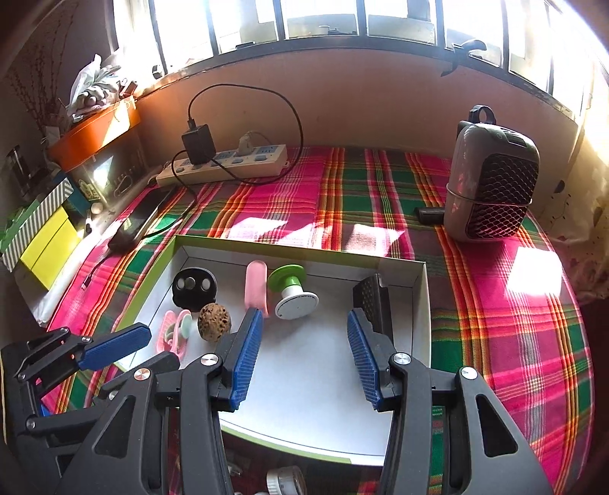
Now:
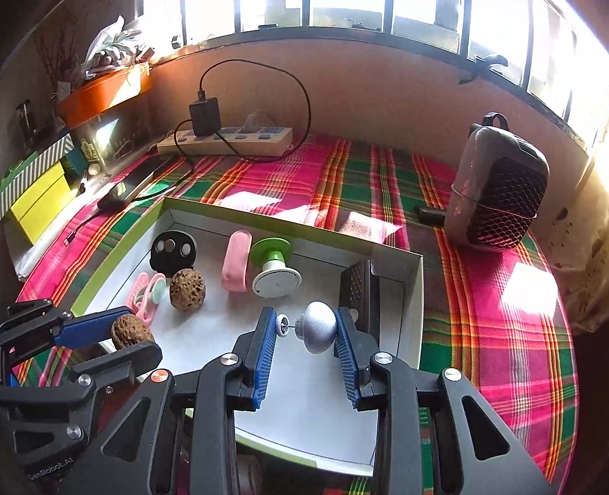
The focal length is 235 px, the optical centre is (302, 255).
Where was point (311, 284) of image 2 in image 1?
[326, 300]
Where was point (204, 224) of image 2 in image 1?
[218, 256]
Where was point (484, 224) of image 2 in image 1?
[481, 220]
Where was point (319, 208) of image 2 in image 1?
[323, 225]
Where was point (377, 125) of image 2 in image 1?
[367, 129]
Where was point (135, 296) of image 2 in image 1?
[165, 334]
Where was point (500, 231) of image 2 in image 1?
[498, 222]
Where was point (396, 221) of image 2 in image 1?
[398, 226]
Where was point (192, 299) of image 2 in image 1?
[220, 331]
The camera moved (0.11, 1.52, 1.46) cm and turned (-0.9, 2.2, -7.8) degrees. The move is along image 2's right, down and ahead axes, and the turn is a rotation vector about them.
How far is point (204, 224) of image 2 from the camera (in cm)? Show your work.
Match in image 1: (218, 256)
Lens distortion: too large to triangulate
Estimated depth ≈ 20.9 cm
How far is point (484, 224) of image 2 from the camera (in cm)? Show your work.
Match in image 1: (481, 220)
Lens distortion: too large to triangulate
Estimated depth ≈ 17.5 cm
